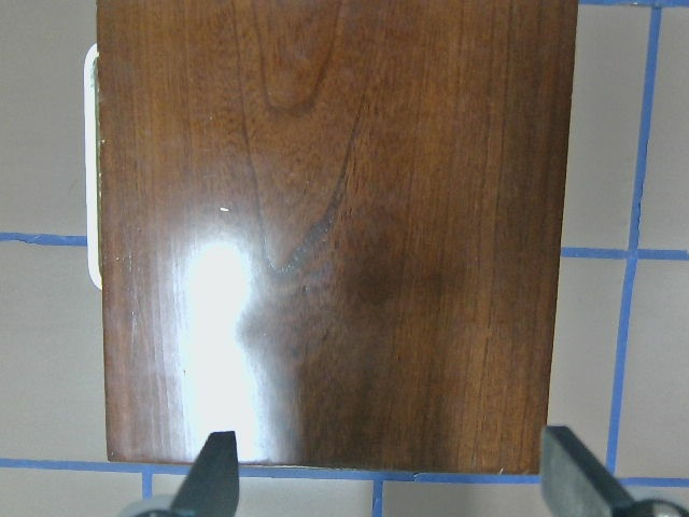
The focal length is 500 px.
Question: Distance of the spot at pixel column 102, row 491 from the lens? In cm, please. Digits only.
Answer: 52

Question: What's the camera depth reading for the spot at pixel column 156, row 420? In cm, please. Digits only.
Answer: 29

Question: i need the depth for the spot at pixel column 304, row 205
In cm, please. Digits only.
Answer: 28

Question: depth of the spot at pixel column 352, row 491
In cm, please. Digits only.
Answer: 52

